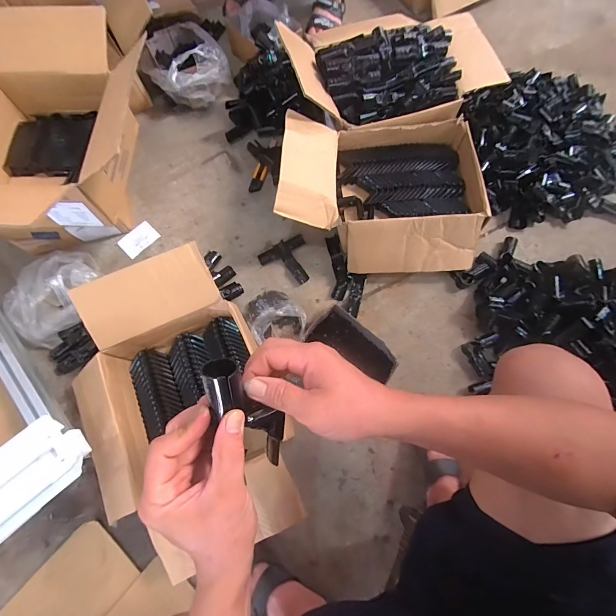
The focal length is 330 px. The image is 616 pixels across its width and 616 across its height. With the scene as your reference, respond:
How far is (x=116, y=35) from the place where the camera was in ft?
3.200

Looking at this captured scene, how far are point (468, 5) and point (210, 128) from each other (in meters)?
1.035

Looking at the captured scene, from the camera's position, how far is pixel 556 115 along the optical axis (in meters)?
0.908

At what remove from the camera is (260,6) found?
3.485ft

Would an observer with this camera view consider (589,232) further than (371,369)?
Yes

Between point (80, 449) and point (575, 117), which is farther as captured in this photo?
point (575, 117)

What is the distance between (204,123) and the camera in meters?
1.018

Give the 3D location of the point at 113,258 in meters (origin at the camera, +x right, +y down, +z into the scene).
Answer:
(-0.525, -0.134, 0.891)

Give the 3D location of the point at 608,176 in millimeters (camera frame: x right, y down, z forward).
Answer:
(817, -357, 896)

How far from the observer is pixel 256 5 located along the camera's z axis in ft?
3.482

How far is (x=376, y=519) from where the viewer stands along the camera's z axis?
69.4cm

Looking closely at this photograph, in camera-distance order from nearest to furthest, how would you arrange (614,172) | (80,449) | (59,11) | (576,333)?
(80,449) → (576,333) → (59,11) → (614,172)

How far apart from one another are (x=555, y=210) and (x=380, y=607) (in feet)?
3.139

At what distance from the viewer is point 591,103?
0.975 meters

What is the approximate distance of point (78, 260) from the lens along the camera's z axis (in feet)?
2.748

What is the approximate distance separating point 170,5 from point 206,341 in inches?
48.61

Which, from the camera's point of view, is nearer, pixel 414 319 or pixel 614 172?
pixel 414 319

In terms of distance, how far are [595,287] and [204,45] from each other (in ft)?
4.044

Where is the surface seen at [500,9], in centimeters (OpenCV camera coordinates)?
(73.7, -114.2, 126.1)

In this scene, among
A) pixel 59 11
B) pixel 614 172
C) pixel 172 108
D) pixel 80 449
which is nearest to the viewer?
pixel 80 449

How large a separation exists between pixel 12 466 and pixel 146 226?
0.601m

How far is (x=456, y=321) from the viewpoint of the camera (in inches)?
31.51

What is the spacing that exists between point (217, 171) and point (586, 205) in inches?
39.94
